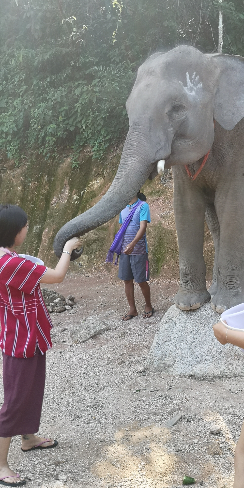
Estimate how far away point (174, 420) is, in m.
3.094
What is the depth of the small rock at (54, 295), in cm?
707.0
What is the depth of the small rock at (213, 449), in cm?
273.4
